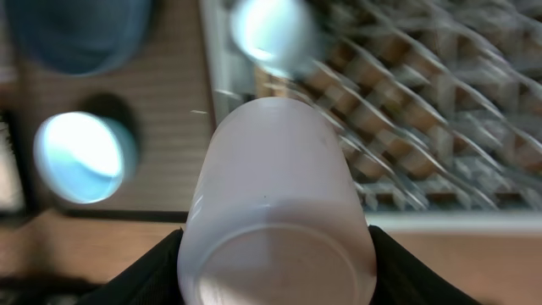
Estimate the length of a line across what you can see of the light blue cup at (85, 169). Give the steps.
Real span ≈ 12.2 cm
Opposite edges: (85, 113), (85, 203)
Span in the image = 203 − 113 = 90 px
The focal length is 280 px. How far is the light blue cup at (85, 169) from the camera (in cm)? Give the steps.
Distance = focal length × real span ÷ span in the image = 280 × 12.2 ÷ 90 = 38.0 cm
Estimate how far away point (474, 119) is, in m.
0.281
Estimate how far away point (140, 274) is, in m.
0.075
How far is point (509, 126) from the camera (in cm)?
27.6
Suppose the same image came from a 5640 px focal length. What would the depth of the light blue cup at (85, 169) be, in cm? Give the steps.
Distance = focal length × real span ÷ span in the image = 5640 × 12.2 ÷ 90 = 764.5 cm
